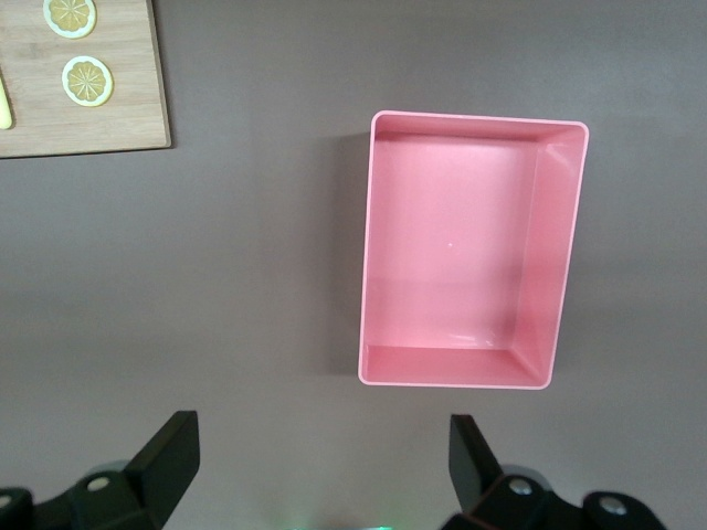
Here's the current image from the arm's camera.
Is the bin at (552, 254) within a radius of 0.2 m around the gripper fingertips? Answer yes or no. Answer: no
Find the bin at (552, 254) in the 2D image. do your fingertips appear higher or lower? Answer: lower
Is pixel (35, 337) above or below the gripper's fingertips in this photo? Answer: above
